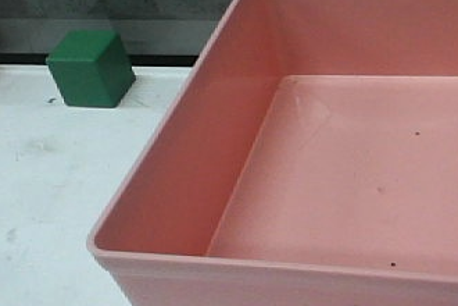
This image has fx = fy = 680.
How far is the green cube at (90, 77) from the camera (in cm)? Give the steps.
Physical size ≈ 6.6 cm
Opposite edges: (90, 31), (90, 106)
Size in the image = 106 - 31 = 75 px
Distance from the camera = focal length · physical size / size in the image = 680 · 6.6 / 75 = 59.8 cm
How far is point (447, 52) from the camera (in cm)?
56.6
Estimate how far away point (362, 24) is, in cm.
56.4
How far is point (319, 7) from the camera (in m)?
0.560
